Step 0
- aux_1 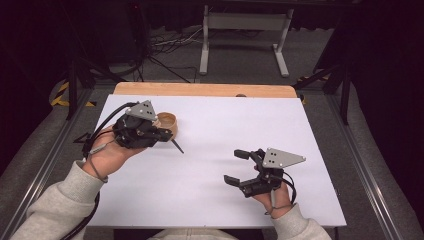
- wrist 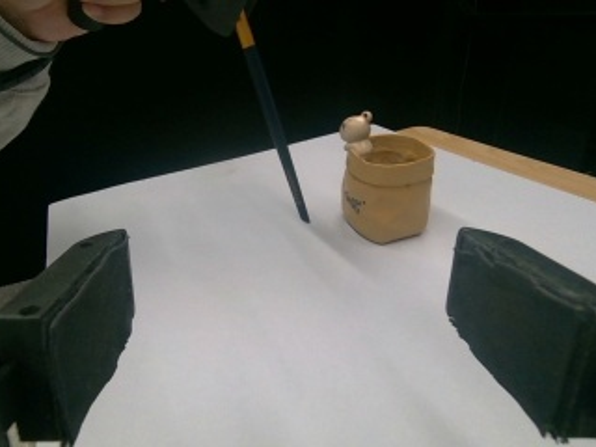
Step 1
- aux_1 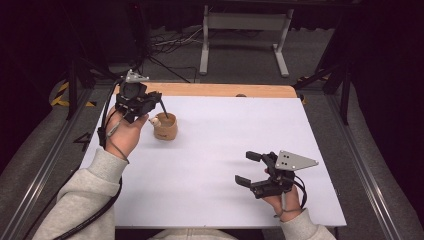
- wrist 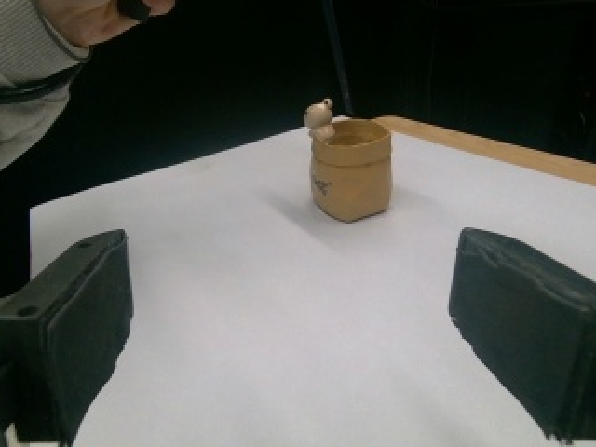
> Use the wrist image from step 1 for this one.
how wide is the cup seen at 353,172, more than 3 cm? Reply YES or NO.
YES
